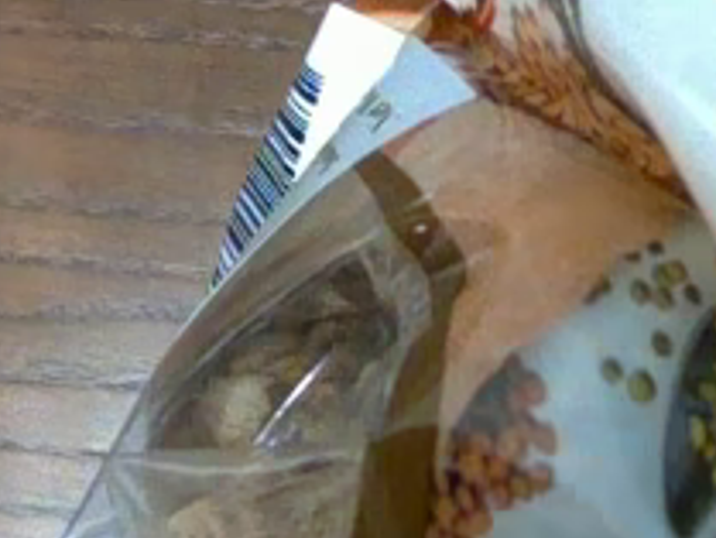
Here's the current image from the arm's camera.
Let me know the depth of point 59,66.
Around 0.144 m.
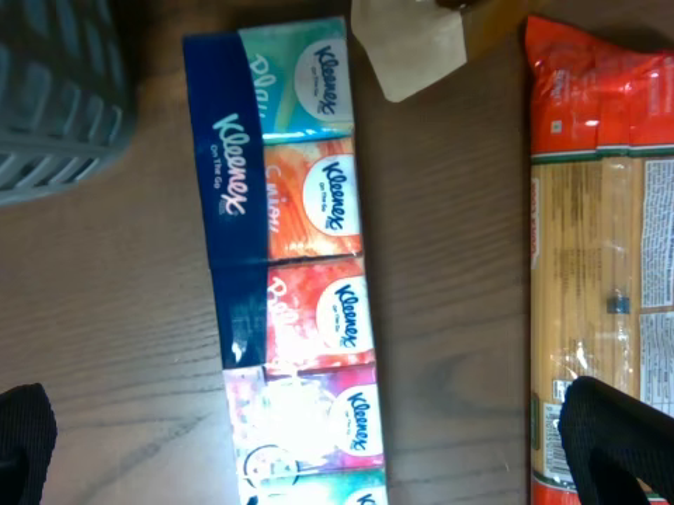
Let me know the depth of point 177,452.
Around 0.277 m.
